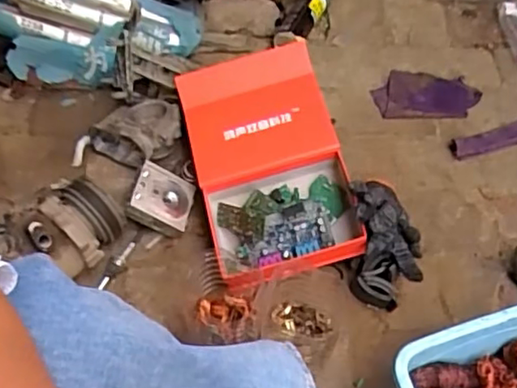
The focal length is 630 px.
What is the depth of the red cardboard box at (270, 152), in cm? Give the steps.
Opposite edges: (237, 57), (298, 273)
Real size ≈ 34.0 cm
Size in pixels = √((298 - 237)² + (273 - 57)²) = 224 px
Depth = focal length · real size / size in pixels = 630 · 34.0 / 224 = 95.6 cm
